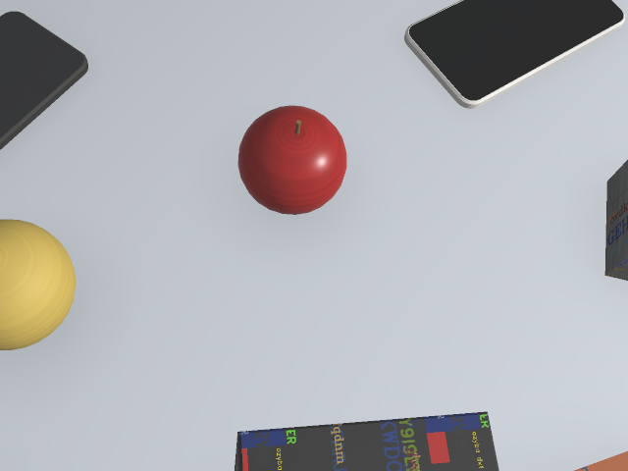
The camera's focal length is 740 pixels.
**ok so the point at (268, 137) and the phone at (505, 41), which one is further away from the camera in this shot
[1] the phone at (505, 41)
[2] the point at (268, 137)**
1

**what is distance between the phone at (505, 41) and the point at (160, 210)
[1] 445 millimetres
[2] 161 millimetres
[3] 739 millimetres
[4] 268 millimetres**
4

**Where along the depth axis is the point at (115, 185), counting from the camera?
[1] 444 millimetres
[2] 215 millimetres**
1

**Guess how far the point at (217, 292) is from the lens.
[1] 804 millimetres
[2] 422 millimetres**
2

